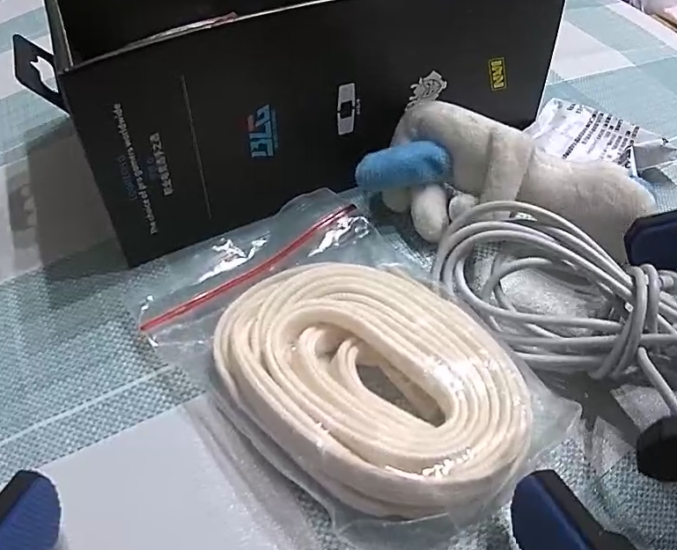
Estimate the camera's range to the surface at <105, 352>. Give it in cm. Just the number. 14.8
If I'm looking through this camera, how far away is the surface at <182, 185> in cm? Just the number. 15.6
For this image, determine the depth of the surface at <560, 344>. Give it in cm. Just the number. 13.8
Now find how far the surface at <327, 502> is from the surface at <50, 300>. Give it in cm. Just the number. 11.1
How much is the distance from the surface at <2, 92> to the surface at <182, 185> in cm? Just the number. 19.0
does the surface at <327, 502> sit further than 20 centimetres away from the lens No.
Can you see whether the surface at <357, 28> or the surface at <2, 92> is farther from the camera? surface at <2, 92>
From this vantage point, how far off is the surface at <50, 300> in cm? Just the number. 16.0
